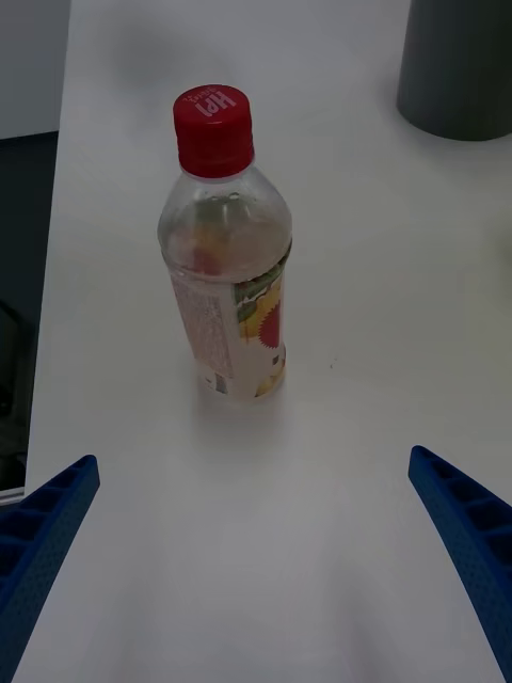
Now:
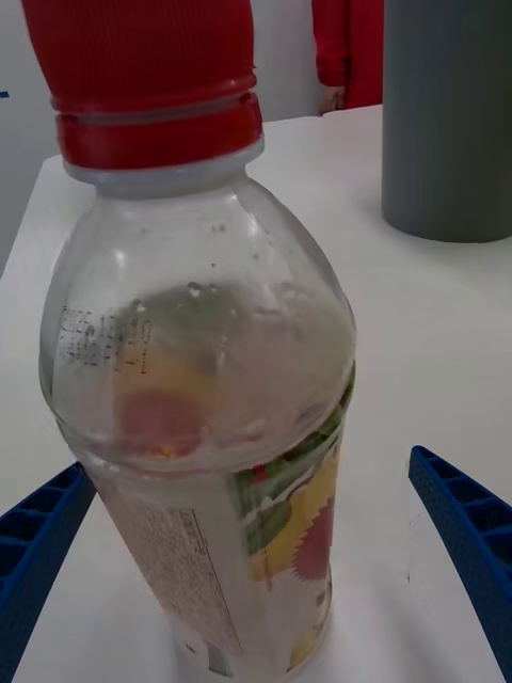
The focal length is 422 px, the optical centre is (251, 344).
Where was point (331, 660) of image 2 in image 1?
[281, 396]
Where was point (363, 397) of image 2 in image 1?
[334, 262]
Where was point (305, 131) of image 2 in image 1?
out of view
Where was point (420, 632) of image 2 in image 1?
[330, 390]
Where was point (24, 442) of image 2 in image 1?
[104, 271]
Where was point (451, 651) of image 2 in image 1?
[344, 399]
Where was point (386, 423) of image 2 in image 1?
[345, 281]
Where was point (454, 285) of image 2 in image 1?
[434, 179]
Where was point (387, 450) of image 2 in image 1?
[341, 299]
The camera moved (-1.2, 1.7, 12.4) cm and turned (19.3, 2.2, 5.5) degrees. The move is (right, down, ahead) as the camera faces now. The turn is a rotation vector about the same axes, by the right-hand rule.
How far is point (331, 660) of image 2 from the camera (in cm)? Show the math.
Same point in image 1: (281, 396)
Lens distortion: too large to triangulate
Estimated depth ≈ 15.7 cm
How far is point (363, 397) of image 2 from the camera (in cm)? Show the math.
Same point in image 1: (334, 262)
Lens distortion: small
With the camera's turn undone = (334, 262) rotated by (-19.3, -2.2, -5.5) degrees = (315, 399)
Disparity in x = 315 - 363 = -48 px
Pixels from centre = 315 - 251 = 64 px
Depth = (focal length · move right - pixels from centre · move ahead) / disparity = (422 · (-1.2) - 64 · 12.4) / (-48) = (-506.4 - 793.6) / (-48) = -1300 / (-48) = 27.1 cm
